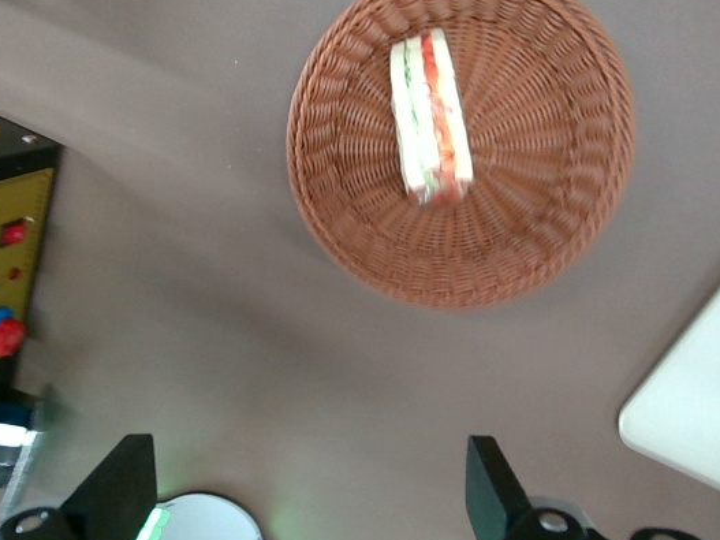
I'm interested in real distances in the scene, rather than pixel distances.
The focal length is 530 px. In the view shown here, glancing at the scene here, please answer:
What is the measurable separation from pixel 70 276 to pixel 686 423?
0.709 m

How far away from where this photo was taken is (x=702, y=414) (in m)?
0.578

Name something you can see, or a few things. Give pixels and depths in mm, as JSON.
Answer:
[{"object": "sandwich", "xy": [429, 115], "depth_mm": 413}, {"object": "round reddish-brown basket", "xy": [528, 211], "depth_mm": 511}, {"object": "red button", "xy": [7, 338], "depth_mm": 558}]

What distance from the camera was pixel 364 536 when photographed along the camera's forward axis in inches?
27.19

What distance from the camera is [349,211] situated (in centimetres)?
52.1

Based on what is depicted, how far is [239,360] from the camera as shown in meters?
0.615

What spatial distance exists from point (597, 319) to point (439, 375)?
0.178 m

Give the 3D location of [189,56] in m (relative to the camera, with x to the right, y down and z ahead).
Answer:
(-0.163, -0.204, 0.504)

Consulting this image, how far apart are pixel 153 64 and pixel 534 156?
374 millimetres

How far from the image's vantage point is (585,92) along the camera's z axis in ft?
1.482

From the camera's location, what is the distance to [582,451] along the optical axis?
61.4cm

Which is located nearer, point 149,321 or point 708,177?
point 708,177

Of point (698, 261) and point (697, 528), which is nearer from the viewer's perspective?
point (698, 261)

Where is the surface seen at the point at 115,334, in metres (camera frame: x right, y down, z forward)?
(-0.289, 0.076, 0.620)

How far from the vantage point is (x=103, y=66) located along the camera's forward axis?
0.514 metres

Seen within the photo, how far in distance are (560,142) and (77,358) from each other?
0.593m

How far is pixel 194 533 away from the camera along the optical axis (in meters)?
0.626

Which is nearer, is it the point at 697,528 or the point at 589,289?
the point at 589,289
